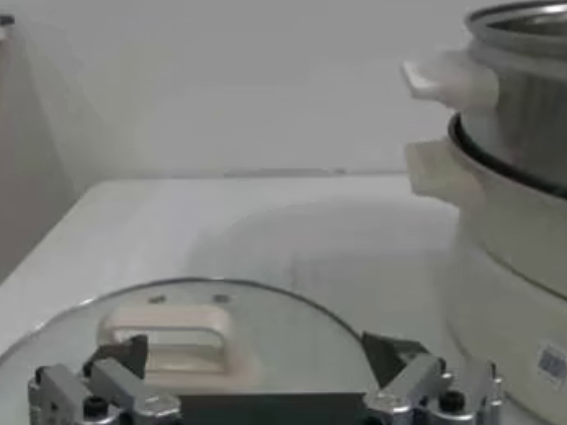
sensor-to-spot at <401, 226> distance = 578 mm.
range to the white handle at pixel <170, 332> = 348 mm.
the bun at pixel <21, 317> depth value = Can't see any bun.
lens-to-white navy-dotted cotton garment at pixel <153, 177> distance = Not in frame.
